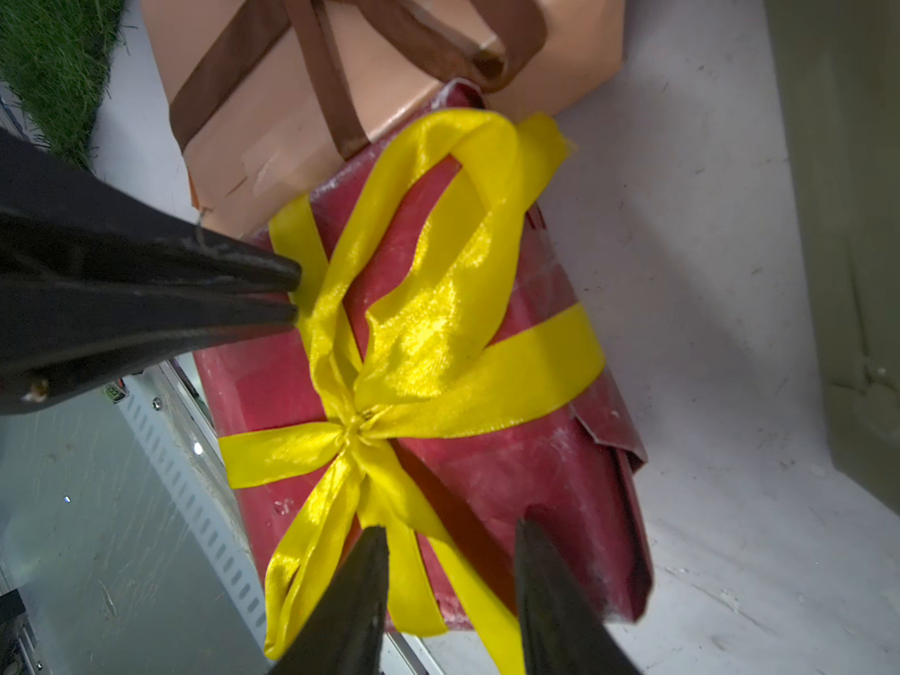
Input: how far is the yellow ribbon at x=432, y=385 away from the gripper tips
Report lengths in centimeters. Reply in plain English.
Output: Distance from the fingertips to the yellow ribbon at x=432, y=385: 3.8 centimeters.
